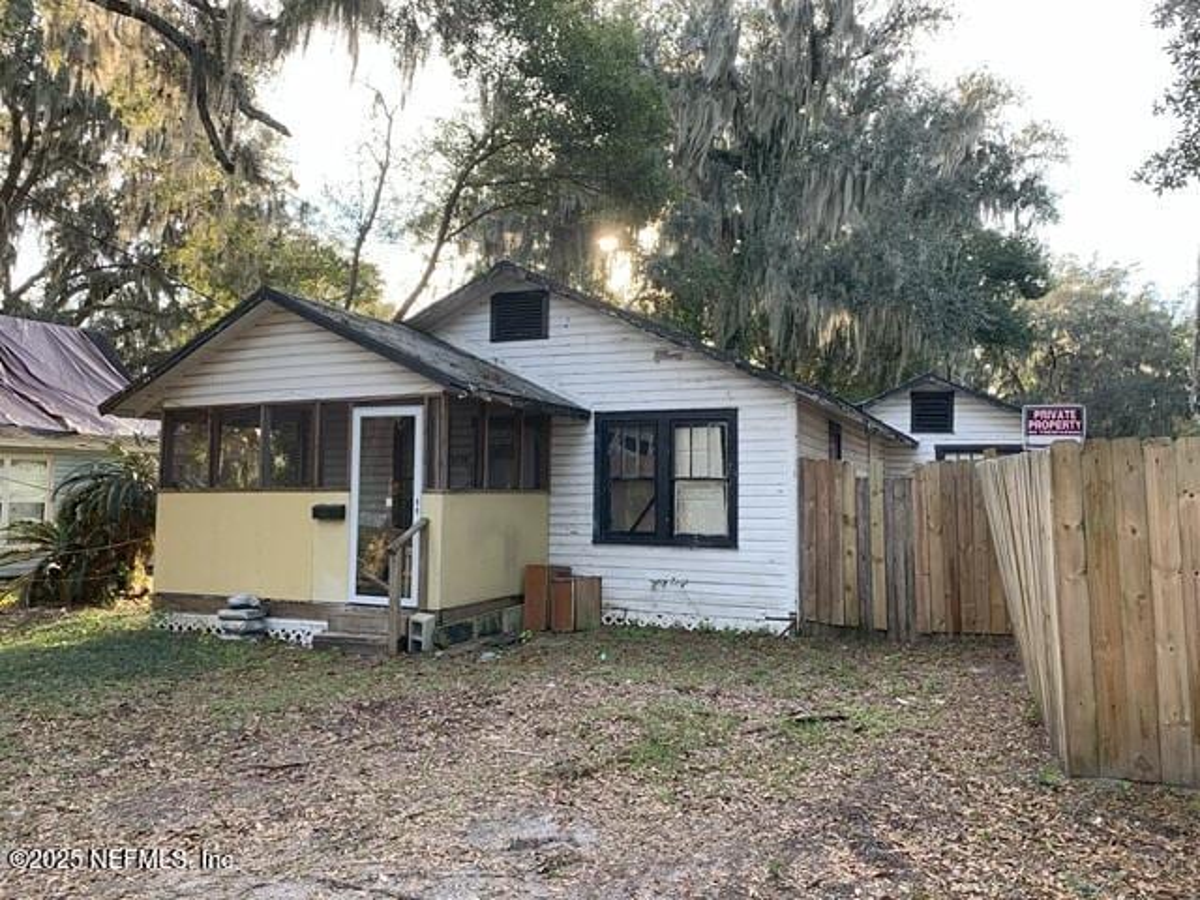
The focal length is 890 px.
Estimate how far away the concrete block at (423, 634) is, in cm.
844.5
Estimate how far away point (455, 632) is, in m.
8.770
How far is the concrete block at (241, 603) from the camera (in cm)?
939.1
